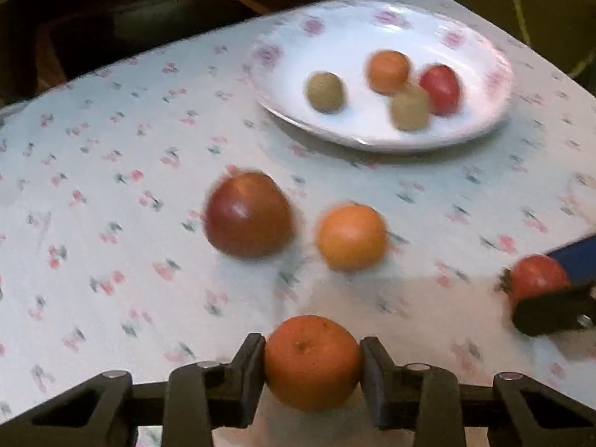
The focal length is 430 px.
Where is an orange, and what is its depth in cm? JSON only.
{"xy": [313, 362], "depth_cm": 13.5}
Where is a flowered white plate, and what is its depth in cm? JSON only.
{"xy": [336, 34], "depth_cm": 31.0}
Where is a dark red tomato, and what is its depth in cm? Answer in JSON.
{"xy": [534, 276], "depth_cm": 15.9}
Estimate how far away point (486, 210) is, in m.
0.221
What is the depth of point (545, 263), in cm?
16.1
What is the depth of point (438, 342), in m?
0.179
